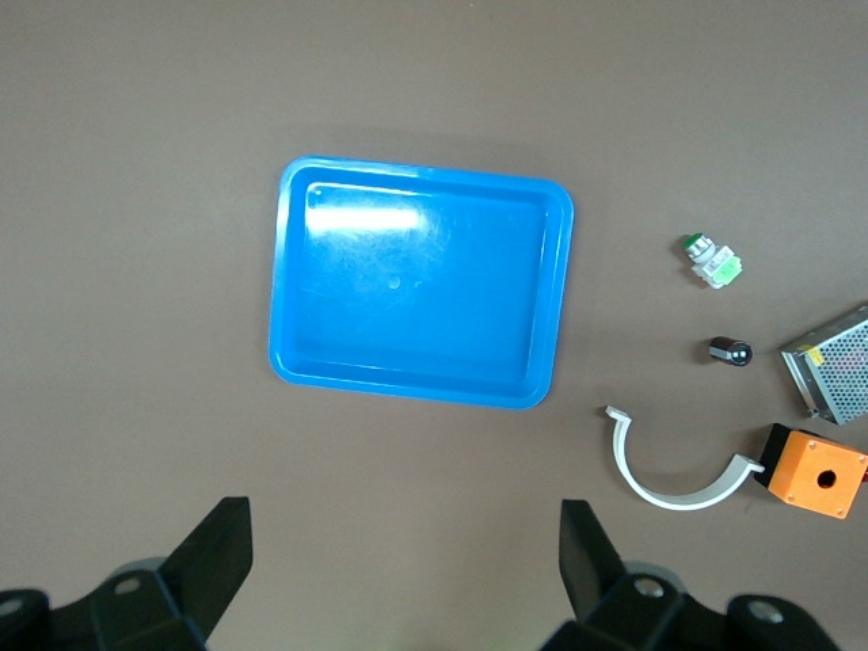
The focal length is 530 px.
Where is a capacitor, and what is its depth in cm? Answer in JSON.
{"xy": [724, 349], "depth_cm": 59.2}
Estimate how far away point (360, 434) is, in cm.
65.6
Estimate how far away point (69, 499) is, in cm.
68.0
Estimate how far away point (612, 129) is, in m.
0.599
